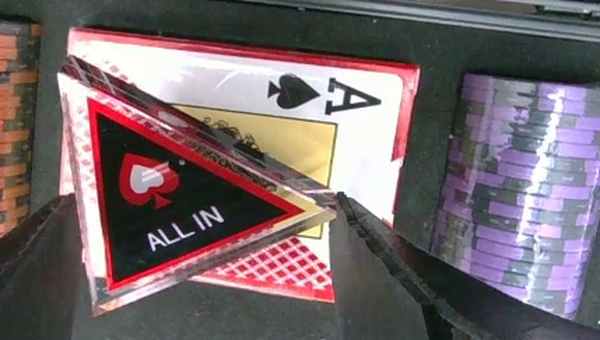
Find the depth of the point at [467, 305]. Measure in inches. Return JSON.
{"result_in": 3.5}

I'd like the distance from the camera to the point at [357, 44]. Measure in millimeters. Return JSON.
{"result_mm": 162}

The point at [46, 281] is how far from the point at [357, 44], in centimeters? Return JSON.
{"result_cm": 9.8}

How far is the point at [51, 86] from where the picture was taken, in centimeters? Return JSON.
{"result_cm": 16.3}

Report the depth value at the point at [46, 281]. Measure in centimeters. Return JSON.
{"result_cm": 10.5}

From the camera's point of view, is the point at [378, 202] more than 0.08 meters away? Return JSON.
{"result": true}

